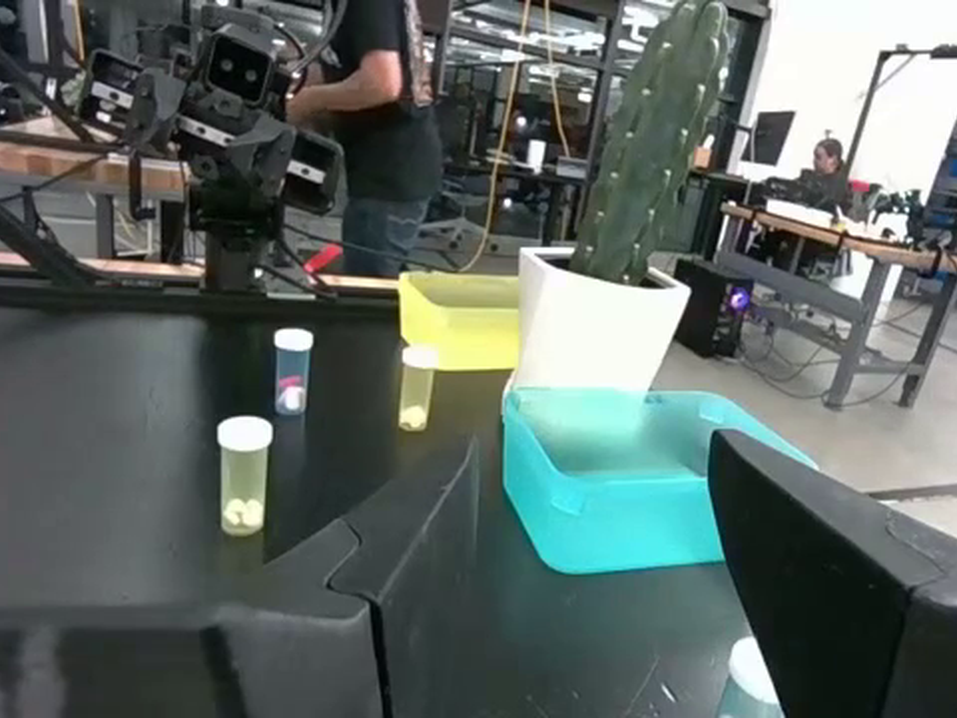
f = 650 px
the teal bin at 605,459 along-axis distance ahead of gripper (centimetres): 32.9
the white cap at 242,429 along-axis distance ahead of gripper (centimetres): 20.8
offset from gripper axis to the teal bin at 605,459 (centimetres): 3.3 right; 18.7 down
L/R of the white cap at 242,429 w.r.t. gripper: left
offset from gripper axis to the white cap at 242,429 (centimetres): 17.0 left; 10.0 down
